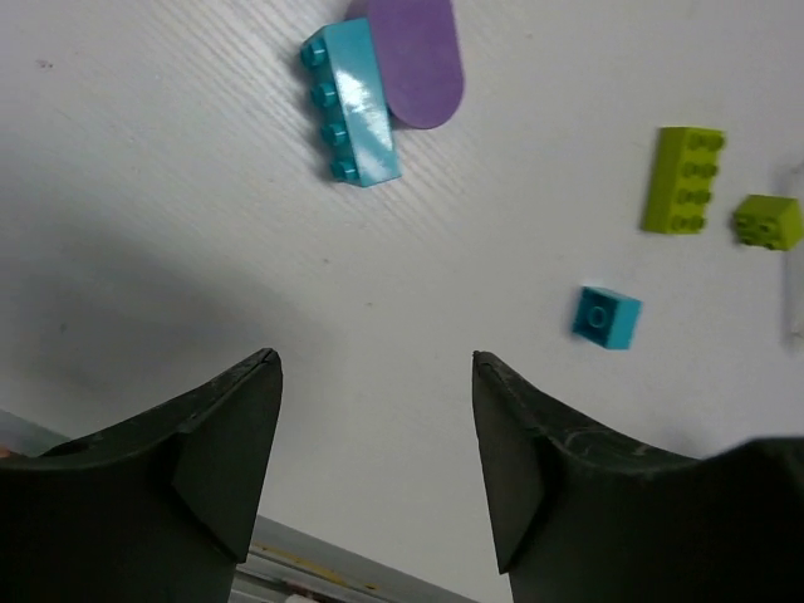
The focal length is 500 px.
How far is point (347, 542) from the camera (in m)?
0.31
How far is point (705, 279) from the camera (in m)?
0.36
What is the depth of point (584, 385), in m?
0.34
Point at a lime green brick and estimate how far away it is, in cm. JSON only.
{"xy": [685, 163], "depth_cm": 29.2}
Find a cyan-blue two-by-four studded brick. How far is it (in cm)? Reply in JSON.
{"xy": [339, 57], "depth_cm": 19.3}
